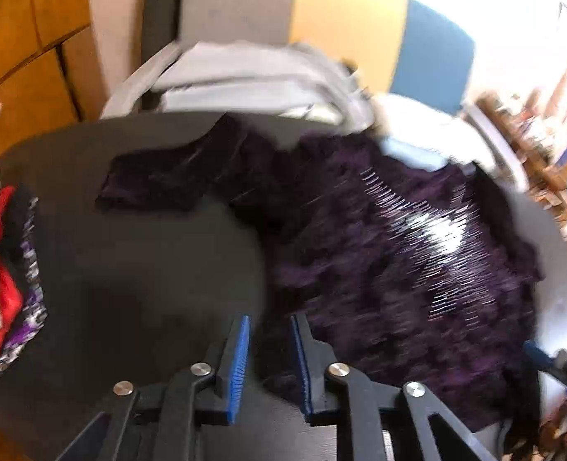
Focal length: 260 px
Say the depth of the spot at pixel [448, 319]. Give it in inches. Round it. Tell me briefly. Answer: It's roughly 9 inches from the lens.
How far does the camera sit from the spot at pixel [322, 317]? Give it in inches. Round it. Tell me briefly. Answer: It's roughly 9 inches from the lens.
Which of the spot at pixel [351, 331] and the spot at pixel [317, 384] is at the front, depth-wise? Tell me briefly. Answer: Looks like the spot at pixel [317, 384].
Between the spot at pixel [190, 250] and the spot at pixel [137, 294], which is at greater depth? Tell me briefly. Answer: The more distant is the spot at pixel [190, 250].
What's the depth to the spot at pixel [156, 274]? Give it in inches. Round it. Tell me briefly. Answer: I'd say 9 inches.
